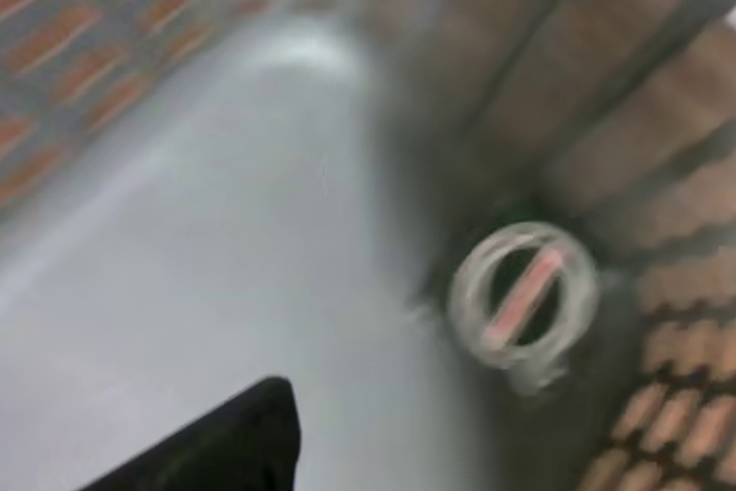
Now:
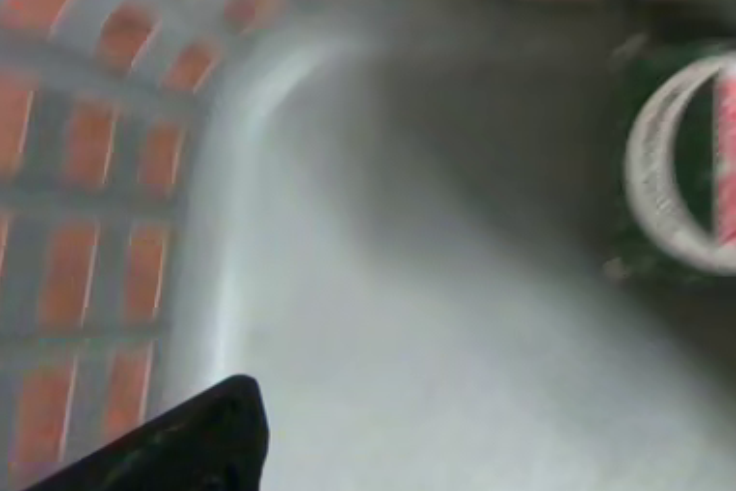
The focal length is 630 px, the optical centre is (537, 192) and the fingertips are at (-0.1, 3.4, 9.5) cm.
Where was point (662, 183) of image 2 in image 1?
[478, 282]
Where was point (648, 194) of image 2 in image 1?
[468, 282]
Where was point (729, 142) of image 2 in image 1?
[525, 285]
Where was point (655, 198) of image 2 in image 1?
[470, 287]
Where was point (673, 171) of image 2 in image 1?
[489, 279]
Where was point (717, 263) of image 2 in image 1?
[474, 348]
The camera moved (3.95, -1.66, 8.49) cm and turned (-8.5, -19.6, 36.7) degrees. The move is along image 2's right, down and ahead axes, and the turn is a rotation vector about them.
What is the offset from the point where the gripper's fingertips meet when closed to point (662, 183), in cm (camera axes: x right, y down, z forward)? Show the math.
Match in image 1: (478, 282)
Lens distortion: small
Without the rotation = (478, 282) rotated by (8.5, 19.6, -36.7) degrees = (721, 144)
Parallax in x = 721 - 662 = 59 px
Pixels from centre = 721 - 537 = 184 px
Depth = (focal length · move right - pixels from centre · move ahead) / parallax = (630 · 3.95 - 184 · 8.49) / 59 = (2488.5 - 1562.16) / 59 = 926.34 / 59 = 15.7 cm
Right of the camera = (x - centre x) · depth / focal length = (662 - 537) · 15.7 / 630 = 3.1 cm
Down from the camera = (y - centre y) · depth / focal length = (183 - 192) · 15.7 / 630 = -0.2 cm
Offset = (right, down, depth) - fingertips = (3.1, -0.2, 15.7) - (-0.1, 3.4, 9.5) = (3.2, -3.6, 6.2) cm
Between the fingers? no
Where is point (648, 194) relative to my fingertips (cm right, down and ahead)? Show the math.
Match in image 1: (468, 282)
Lens distortion: small
Without the rotation = (468, 282) rotated by (8.5, 19.6, -36.7) degrees = (712, 150)
Parallax in x = 712 - 648 = 64 px
Pixels from centre = 712 - 537 = 175 px
Depth = (focal length · move right - pixels from centre · move ahead) / parallax = (630 · 3.95 - 175 · 8.49) / 64 = (2488.5 - 1485.75) / 64 = 1002.75 / 64 = 15.7 cm
Right of the camera = (x - centre x) · depth / focal length = (648 - 537) · 15.7 / 630 = 2.8 cm
Down from the camera = (y - centre y) · depth / focal length = (194 - 192) · 15.7 / 630 = 0.0 cm
Offset = (right, down, depth) - fingertips = (2.8, 0.0, 15.7) - (-0.1, 3.4, 9.5) = (2.9, -3.4, 6.2) cm
Between the fingers? no
